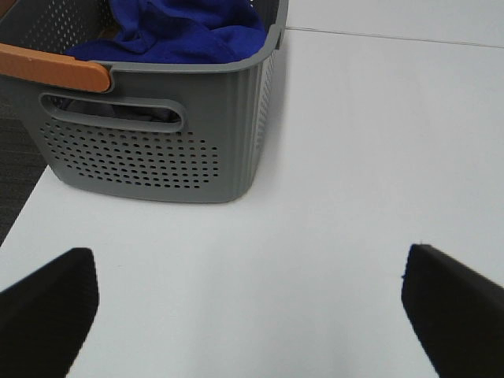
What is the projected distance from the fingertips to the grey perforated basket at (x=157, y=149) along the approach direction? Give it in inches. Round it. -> Approx. 10 in
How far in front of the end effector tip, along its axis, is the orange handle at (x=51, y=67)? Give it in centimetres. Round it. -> Approx. 19 cm
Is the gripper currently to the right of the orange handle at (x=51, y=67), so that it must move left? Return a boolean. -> True
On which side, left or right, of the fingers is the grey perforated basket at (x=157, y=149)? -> Left
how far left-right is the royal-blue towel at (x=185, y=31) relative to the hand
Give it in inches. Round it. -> Left 3 in
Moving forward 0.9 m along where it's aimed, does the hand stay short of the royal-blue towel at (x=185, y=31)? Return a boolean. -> False
